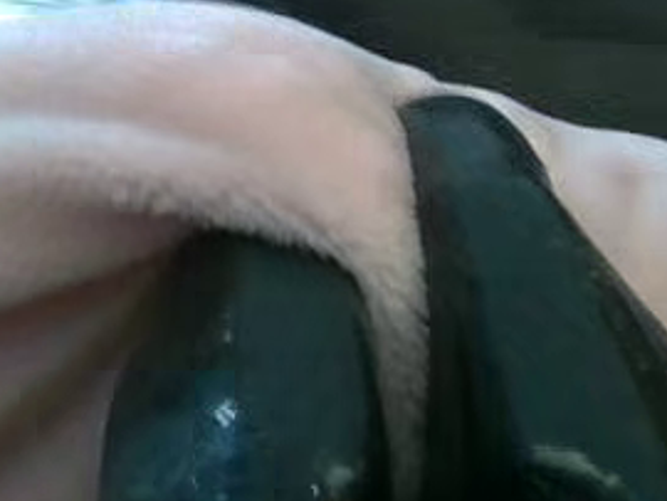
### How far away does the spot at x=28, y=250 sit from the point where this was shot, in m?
0.068

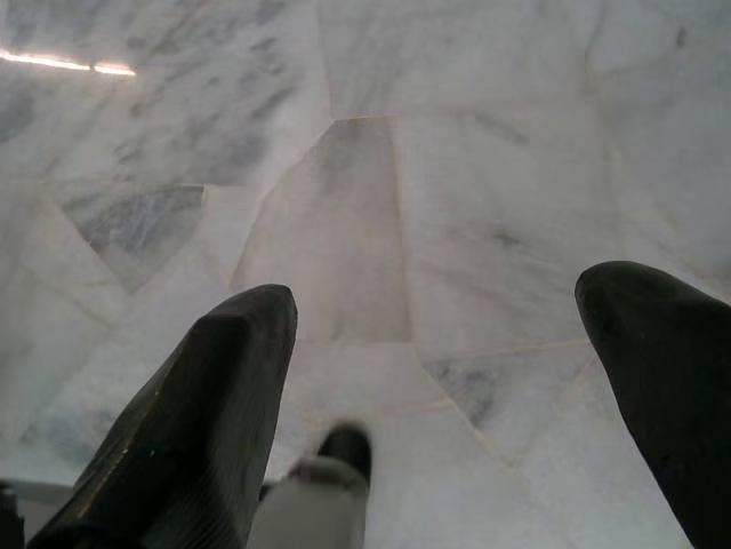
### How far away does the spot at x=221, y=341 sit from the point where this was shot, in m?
0.069

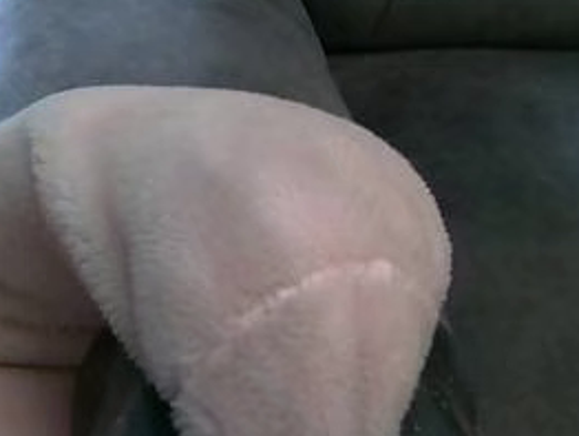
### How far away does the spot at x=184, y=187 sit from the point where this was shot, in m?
0.069

